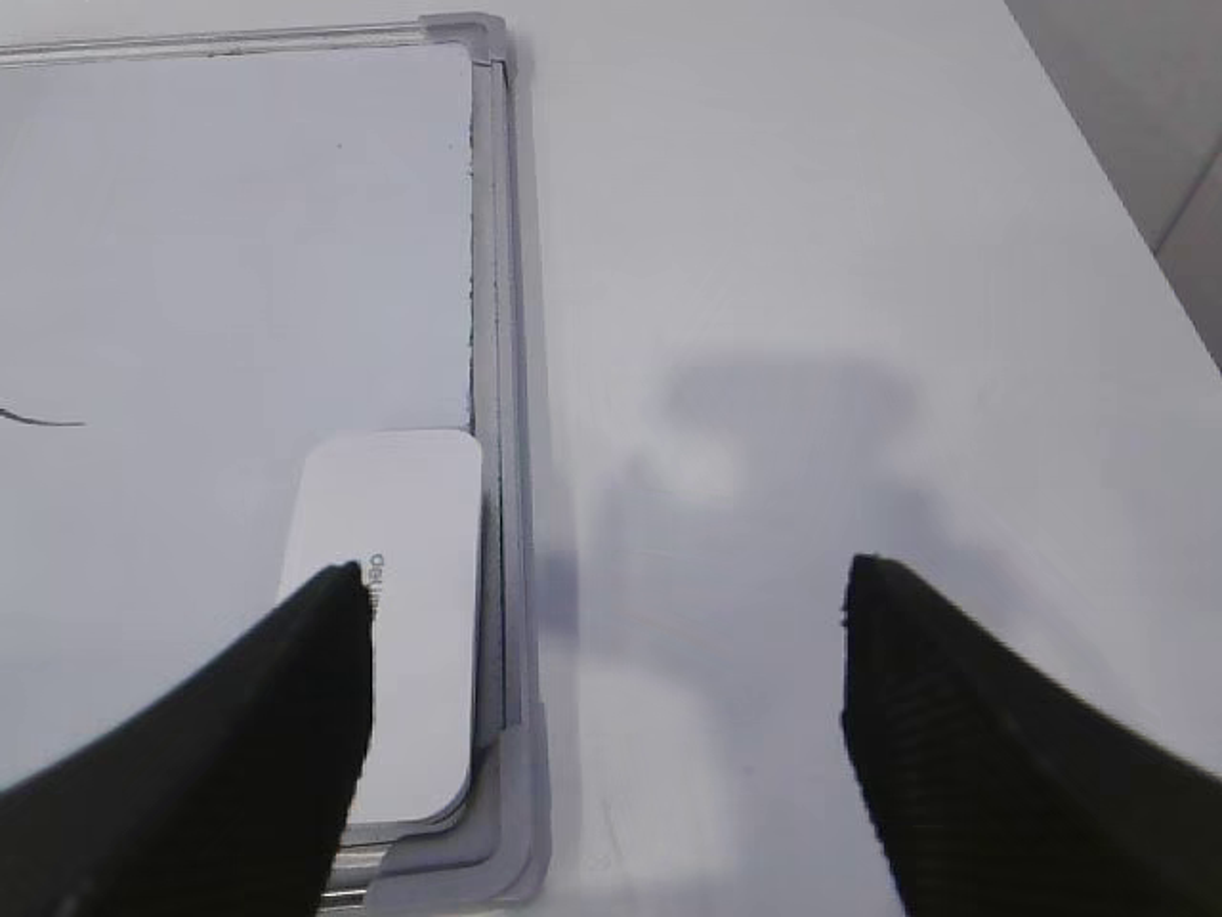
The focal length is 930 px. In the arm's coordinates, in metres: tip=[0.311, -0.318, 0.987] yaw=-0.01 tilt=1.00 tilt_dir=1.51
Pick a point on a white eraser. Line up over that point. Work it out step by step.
White eraser: at (388, 501)
Where the gripper would land: (550, 860)
Error right in the picture: about -0.058 m
Error up in the picture: about 0.108 m
Picture right, in the arm's axes = (cos(yaw), sin(yaw)) = (cos(-0.01), sin(-0.01)) = (1.000, -0.010)
Picture up, in the arm's axes = (-sin(yaw), cos(yaw)) = (0.010, 1.000)
Move = error right * picture right + error up * picture up = -0.058 * (1.000, -0.010) + 0.108 * (0.010, 1.000) = (-0.057, 0.109) m
Goal = tip + move = (0.311, -0.318) + (-0.057, 0.109) = (0.254, -0.209) m
Length of the move = sqrt((-0.057)^2 + 0.109^2) = 0.123 m
Lined up before the move (within 0.02 m)? 0.123 >= 0.02, so no
